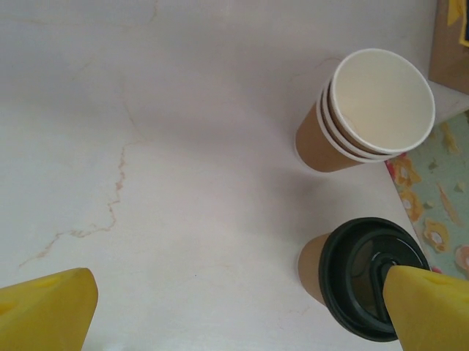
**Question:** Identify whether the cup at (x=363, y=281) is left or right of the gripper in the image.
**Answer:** Right

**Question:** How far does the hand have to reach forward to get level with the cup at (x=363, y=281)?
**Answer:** 3.1 in

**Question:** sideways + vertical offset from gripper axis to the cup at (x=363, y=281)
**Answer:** Right by 3.5 in; down by 3.3 in

